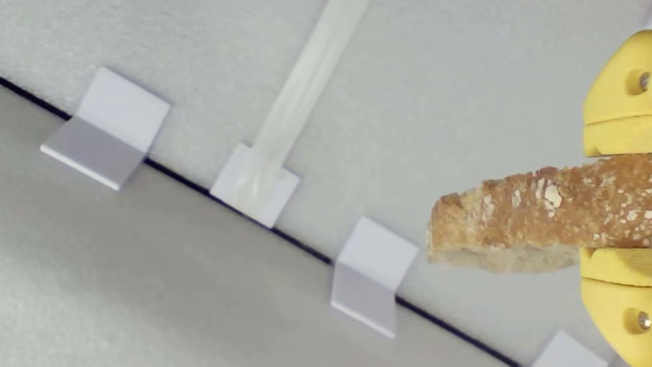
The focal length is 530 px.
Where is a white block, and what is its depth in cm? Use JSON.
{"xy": [100, 142], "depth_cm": 49.6}
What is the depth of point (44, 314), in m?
0.394
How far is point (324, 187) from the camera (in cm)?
55.4
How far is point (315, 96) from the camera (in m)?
0.530
